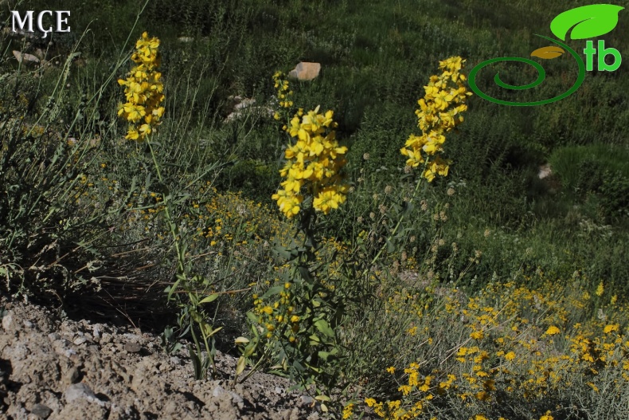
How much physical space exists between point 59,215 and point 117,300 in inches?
15.9

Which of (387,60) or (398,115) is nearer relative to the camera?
(398,115)

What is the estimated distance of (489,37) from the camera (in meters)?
12.3

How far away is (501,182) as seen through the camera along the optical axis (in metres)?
7.26

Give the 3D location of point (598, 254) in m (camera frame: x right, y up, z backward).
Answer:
(2.59, -0.41, -5.85)

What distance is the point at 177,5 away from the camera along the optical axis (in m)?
10.0

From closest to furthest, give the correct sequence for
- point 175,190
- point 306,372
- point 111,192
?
point 306,372 → point 175,190 → point 111,192

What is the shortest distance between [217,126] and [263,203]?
1.77 meters

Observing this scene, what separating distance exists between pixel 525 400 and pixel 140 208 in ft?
5.56

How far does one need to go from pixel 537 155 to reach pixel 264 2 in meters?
5.68

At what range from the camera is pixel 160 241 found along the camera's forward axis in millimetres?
2891

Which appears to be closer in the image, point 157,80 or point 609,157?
point 157,80

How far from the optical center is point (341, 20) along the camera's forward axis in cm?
1170

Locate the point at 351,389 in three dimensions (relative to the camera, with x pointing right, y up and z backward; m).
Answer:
(0.15, -0.72, -2.59)

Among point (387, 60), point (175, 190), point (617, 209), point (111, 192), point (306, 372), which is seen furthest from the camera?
point (387, 60)

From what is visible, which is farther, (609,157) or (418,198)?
(609,157)

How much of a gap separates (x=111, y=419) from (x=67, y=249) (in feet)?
2.58

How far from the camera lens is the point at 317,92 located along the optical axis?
27.7 ft

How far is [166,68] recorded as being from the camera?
8.05 metres

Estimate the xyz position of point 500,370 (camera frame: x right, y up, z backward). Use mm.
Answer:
(868, -747, -2994)

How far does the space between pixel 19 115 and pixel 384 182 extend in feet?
13.5

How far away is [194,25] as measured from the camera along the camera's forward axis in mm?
9820

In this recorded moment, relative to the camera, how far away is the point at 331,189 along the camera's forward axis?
1.86 m
